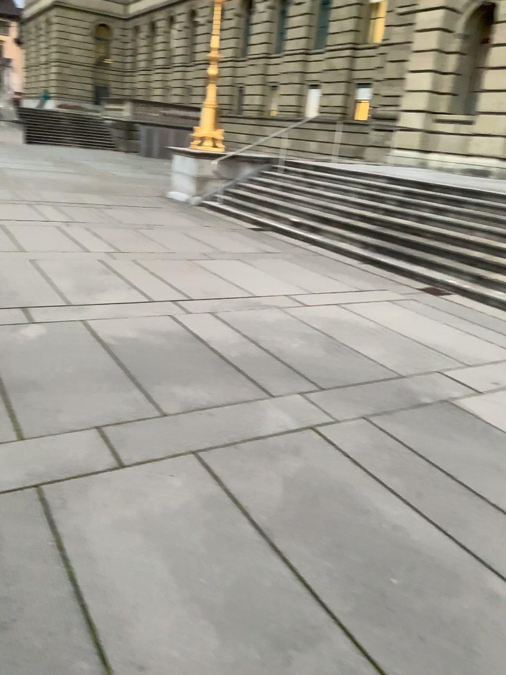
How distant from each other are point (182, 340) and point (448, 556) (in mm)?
2533

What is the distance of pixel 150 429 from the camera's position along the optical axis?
294 centimetres

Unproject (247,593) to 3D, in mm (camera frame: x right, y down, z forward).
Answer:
(-15, 919, 1953)

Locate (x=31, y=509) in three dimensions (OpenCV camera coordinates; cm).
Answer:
(-88, 72, 224)

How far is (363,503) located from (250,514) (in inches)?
21.1

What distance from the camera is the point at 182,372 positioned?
12.1 ft

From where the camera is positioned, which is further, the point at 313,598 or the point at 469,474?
the point at 469,474

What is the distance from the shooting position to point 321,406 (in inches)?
136

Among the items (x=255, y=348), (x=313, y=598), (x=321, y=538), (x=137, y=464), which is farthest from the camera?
(x=255, y=348)

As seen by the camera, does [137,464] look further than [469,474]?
No

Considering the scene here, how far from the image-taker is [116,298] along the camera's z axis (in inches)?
196

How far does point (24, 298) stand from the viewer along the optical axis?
4.65 metres

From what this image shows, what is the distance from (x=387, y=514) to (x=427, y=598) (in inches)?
18.7

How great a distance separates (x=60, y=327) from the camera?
4.20 metres

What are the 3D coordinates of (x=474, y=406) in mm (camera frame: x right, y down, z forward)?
(1487, 508, 3740)

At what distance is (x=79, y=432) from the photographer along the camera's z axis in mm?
2838

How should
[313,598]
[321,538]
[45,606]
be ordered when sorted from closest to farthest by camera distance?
[45,606]
[313,598]
[321,538]

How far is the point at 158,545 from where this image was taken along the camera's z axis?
2.12 meters

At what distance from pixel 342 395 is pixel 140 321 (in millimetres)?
1804

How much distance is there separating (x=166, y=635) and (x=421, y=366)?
3053 mm

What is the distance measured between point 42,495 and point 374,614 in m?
1.39

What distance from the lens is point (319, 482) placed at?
2.65 meters
